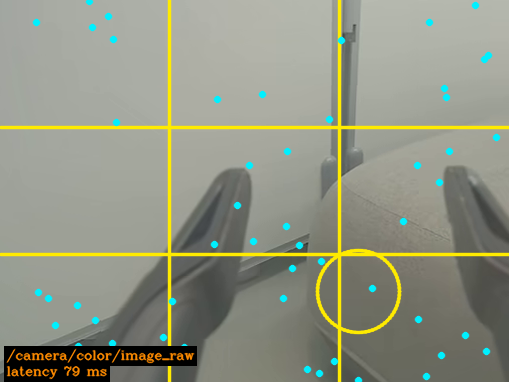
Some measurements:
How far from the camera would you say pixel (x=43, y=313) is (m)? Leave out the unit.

0.754

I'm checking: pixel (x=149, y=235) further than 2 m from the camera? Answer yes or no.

no

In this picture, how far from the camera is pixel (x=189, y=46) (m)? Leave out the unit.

0.702

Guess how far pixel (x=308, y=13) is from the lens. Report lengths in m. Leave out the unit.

0.788

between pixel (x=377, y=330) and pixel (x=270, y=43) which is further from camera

pixel (x=270, y=43)

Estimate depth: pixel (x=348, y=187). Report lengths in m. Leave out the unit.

0.620

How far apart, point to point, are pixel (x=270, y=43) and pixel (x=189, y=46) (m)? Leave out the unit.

0.139

